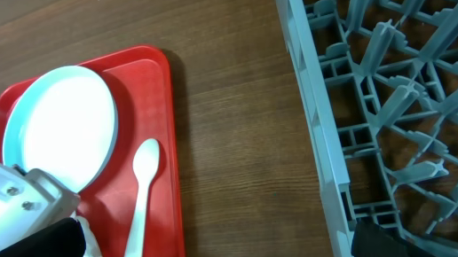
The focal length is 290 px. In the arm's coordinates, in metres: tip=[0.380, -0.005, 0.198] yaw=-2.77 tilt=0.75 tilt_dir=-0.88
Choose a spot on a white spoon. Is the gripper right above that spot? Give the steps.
White spoon: pixel (146, 156)
Spot straight below the gripper: (274, 216)
Offset right in the picture ≈ -0.143 m
Offset up in the picture ≈ 0.066 m
Picture right, in the arm's axes = (cos(yaw), sin(yaw)) = (cos(-2.77), sin(-2.77)) = (-0.932, -0.363)
Picture up, in the arm's axes = (-sin(yaw), cos(yaw)) = (0.363, -0.932)
Move = offset right × picture right + offset up × picture up = -0.143 × (-0.932, -0.363) + 0.066 × (0.363, -0.932) = (0.157, -0.010) m
Goal = tip + move = (0.380, -0.005) + (0.157, -0.010) = (0.537, -0.015) m
Length of the move = √(0.157² + (-0.010)²) = 0.157 m
Lined up (within 0.02 m)? 0.157 ≥ 0.02, so no
